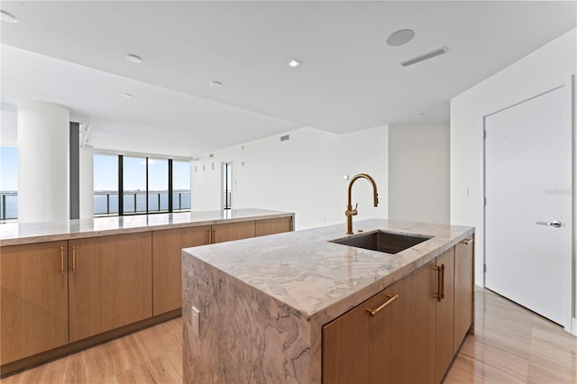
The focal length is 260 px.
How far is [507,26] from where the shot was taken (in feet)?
6.68

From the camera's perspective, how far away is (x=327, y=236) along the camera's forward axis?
1618 mm

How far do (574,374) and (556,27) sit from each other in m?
2.56

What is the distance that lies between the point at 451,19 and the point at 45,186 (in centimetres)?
547

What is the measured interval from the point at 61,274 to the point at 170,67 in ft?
6.72

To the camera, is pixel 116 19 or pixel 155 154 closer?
pixel 116 19

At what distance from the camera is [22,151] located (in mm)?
3865

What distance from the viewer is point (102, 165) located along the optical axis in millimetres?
9328

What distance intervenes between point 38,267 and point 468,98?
15.1 ft

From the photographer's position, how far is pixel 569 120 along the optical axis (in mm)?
2160

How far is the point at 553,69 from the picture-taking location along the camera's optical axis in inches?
90.3

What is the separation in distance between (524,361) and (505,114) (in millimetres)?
2387

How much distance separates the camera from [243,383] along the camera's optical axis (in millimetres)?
848

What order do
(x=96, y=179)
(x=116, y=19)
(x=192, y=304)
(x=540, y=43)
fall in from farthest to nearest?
1. (x=96, y=179)
2. (x=540, y=43)
3. (x=116, y=19)
4. (x=192, y=304)

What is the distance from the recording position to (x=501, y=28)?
2059 mm

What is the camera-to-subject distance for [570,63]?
7.09 ft

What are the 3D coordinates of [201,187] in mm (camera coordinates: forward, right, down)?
(10812, -3649, -170)

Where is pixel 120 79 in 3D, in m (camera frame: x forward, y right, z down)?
(3.36, -2.19, -1.46)

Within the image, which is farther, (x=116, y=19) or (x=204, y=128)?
(x=204, y=128)

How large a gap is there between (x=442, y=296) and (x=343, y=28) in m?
1.99

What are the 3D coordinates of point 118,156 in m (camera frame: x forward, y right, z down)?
(9.62, -6.34, -1.33)

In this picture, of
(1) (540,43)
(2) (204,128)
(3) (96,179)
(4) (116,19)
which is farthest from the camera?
(3) (96,179)

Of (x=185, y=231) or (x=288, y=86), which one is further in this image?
(x=288, y=86)
